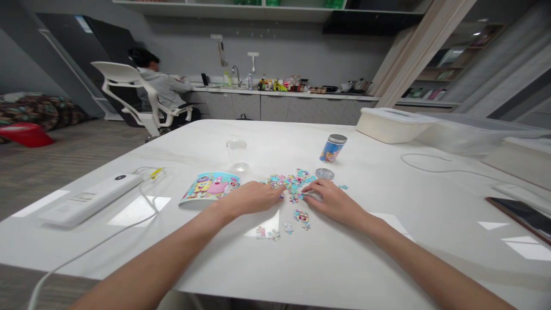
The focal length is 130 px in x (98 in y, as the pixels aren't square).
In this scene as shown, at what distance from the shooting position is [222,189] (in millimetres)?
307

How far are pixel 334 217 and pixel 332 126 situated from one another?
0.73 m

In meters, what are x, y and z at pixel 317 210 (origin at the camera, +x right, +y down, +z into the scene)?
(0.093, 0.154, 0.283)

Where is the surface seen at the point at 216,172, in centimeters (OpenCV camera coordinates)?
(-14.9, 6.1, 35.5)

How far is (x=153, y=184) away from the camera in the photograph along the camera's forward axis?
1.170 feet

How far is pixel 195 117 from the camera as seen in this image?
2.09 m

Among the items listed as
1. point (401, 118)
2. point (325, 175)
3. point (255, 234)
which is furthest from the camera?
point (401, 118)

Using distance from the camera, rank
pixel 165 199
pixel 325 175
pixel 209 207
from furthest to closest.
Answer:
pixel 325 175 > pixel 165 199 > pixel 209 207

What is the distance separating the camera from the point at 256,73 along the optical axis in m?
2.07

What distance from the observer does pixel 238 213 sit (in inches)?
8.67

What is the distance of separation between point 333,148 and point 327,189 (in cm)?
21.5

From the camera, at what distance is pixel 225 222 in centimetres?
21.0

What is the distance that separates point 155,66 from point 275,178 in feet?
7.43

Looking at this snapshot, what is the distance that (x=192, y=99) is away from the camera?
79.80 inches

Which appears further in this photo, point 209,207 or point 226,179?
point 226,179

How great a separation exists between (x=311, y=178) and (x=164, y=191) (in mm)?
392

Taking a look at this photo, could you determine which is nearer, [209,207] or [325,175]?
[209,207]

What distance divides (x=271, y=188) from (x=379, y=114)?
0.70m

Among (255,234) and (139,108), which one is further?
(139,108)

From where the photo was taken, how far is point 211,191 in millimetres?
294

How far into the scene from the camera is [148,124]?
158.2 cm

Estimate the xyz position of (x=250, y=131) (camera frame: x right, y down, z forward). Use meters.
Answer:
(-0.111, -0.153, 0.641)

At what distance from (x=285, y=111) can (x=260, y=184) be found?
6.478 feet
